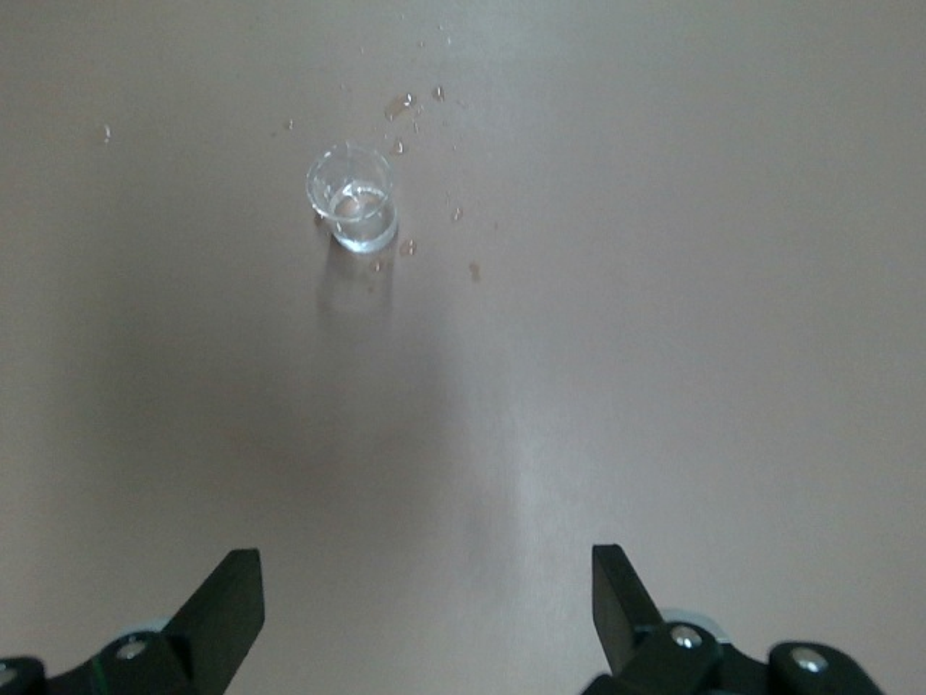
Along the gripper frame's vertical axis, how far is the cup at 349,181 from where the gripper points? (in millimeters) Up: 149 mm.
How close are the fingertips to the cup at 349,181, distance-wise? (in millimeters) Around 294 mm.
